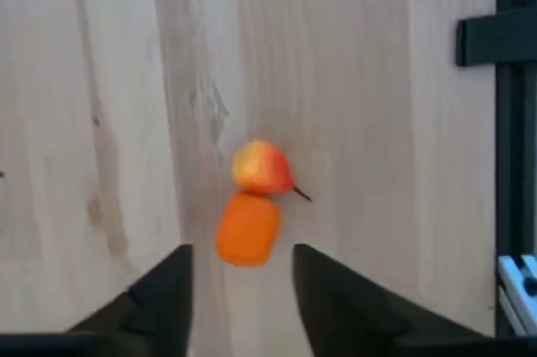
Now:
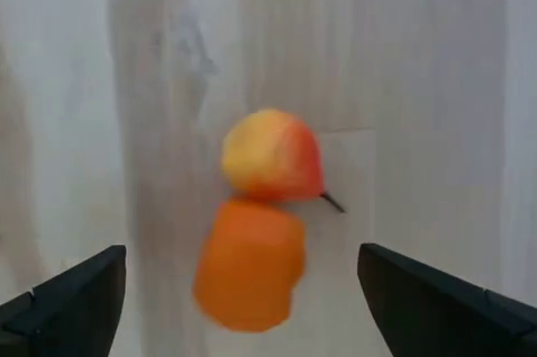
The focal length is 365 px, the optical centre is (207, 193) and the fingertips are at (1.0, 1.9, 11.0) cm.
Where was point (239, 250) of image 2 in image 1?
[240, 222]
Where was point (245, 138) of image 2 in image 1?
[243, 158]
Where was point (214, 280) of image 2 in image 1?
[226, 240]
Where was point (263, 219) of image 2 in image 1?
[255, 205]
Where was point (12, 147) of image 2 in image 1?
[108, 164]
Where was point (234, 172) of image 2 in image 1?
[238, 177]
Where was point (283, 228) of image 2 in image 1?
[265, 209]
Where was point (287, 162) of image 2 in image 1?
[267, 173]
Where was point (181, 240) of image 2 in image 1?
[209, 218]
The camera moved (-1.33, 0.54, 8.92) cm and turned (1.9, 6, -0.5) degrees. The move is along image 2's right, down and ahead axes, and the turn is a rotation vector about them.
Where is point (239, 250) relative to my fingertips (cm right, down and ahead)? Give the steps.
Match in image 1: (240, 222)
Lens distortion: small
Corrected for the turn = (240, 222) rotated by (-1.9, -6, 0.5) degrees = (201, 234)
Parallax in x = 201 - 239 = -38 px
Pixels from centre = 201 - 207 = -6 px
Depth = (focal length * move right - pixels from centre * move ahead) / parallax = (365 * (-1.33) - (-6) * 8.92) / (-38) = (-485.45 - (-53.52)) / (-38) = -431.93 / (-38) = 11.4 cm
Right of the camera = (x - centre x) * depth / focal length = (239 - 207) * 11.4 / 365 = 1.0 cm
Down from the camera = (y - centre y) * depth / focal length = (250 - 193) * 11.4 / 365 = 1.8 cm
From the fingertips = (right, down, depth) - fingertips = (1.0, 1.8, 11.4) - (1.0, 1.9, 11.0) = (0.0, -0.1, 0.4) cm
If I closed now, would that point be between the fingertips? yes
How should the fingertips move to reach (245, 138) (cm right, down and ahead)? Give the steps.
Match in image 1: (243, 158)
Lens distortion: small
Corrected for the turn = (243, 158) rotated by (-1.9, -6, 0.5) degrees = (205, 170)
Parallax in x = 205 - 245 = -40 px
Pixels from centre = 205 - 207 = -2 px
Depth = (focal length * move right - pixels from centre * move ahead) / parallax = (365 * (-1.33) - (-2) * 8.92) / (-40) = (-485.45 - (-17.84)) / (-40) = -467.61 / (-40) = 11.7 cm
Right of the camera = (x - centre x) * depth / focal length = (245 - 207) * 11.7 / 365 = 1.2 cm
Down from the camera = (y - centre y) * depth / focal length = (138 - 193) * 11.7 / 365 = -1.8 cm
From the fingertips = (right, down, depth) - fingertips = (1.2, -1.8, 11.7) - (1.0, 1.9, 11.0) = (0.2, -3.7, 0.7) cm
If I closed now, would that point be between the fingertips? no
